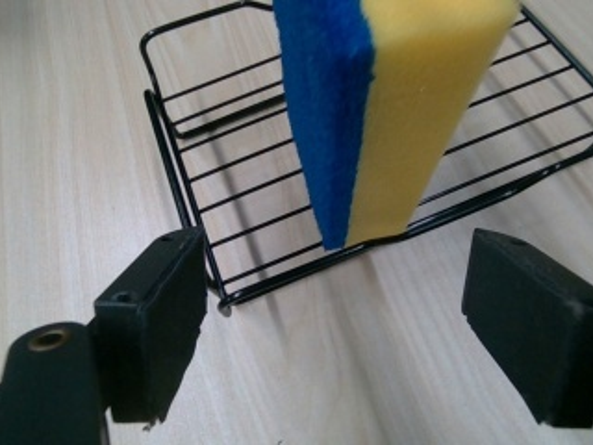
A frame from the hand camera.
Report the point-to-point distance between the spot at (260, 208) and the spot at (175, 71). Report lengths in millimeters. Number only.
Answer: 120
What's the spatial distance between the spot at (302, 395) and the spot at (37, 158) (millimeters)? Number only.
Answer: 213
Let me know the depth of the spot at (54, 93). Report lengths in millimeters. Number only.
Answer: 270
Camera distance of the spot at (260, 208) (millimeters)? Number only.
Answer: 217
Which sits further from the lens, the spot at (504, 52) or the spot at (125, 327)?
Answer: spot at (504, 52)
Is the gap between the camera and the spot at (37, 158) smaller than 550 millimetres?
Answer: Yes
